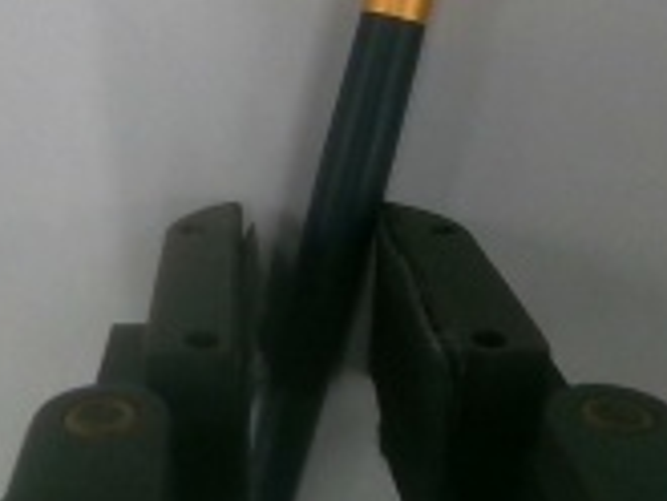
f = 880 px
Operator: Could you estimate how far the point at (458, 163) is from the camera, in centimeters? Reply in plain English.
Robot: The z-distance from the camera to the point at (458, 163) is 10.8 centimeters.
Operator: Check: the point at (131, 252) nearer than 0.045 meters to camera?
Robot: no
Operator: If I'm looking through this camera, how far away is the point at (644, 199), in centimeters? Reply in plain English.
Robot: The camera sees the point at (644, 199) at a depth of 11.2 centimeters.
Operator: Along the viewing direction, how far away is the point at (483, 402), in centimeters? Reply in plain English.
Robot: The point at (483, 402) has a depth from the camera of 6.5 centimeters.
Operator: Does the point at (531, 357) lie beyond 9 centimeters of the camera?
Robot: no
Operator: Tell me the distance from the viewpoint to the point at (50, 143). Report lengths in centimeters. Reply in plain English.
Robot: The point at (50, 143) sits 10.2 centimeters from the camera.
